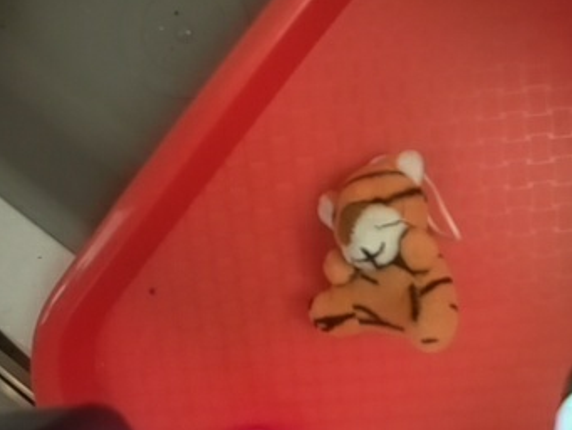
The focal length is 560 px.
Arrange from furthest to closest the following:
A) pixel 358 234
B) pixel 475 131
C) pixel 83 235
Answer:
pixel 83 235
pixel 475 131
pixel 358 234

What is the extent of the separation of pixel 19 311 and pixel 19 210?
1.52 inches

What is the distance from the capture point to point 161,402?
0.684 feet

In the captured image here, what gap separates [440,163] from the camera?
0.185 metres

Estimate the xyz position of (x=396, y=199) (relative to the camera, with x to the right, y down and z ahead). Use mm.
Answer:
(32, -5, 163)

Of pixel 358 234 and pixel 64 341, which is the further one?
pixel 64 341

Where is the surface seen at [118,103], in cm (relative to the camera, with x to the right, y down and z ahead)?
(-6.0, -4.0, 20.6)

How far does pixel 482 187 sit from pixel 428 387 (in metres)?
0.074

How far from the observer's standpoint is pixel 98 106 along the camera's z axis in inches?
8.15

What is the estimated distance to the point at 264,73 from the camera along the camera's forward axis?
0.182 m

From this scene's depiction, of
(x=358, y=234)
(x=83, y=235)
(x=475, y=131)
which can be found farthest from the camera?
(x=83, y=235)

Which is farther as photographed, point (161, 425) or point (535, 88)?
point (161, 425)

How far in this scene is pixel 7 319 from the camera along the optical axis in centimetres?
22.0

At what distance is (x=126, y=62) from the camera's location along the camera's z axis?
204 mm

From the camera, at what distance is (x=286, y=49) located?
0.593 feet

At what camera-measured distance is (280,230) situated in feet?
0.642

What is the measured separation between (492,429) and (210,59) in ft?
0.548

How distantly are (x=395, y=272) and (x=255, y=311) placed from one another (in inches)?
2.32

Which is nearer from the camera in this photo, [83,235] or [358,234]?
[358,234]

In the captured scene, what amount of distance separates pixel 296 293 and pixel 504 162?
0.085 metres

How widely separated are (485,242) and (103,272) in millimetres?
131

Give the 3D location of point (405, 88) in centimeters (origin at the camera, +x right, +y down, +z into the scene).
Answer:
(4.0, -4.3, 18.5)

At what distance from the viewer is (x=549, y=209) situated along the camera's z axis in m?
0.181
